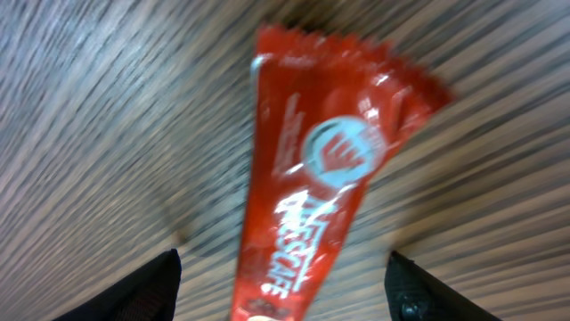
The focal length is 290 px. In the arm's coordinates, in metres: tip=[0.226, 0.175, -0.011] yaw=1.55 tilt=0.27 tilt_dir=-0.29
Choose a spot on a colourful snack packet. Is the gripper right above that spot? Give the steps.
Colourful snack packet: pixel (347, 99)
Where the gripper would land: (281, 265)
Error right in the image ≈ 0.012 m
Error up in the image ≈ 0.063 m
Image right, in the arm's axes = (cos(yaw), sin(yaw)) = (cos(1.55), sin(1.55)) = (0.021, 1.000)
Image up, in the arm's axes = (-sin(yaw), cos(yaw)) = (-1.000, 0.021)
Move = error right × image right + error up × image up = 0.012 × (0.021, 1.000) + 0.063 × (-1.000, 0.021) = (-0.063, 0.013) m
New position = tip + move = (0.226, 0.175) + (-0.063, 0.013) = (0.163, 0.188) m
Length of the move = √((-0.063)² + 0.013²) = 0.064 m
Lined up (within 0.02 m)? 0.064 ≥ 0.02, so no
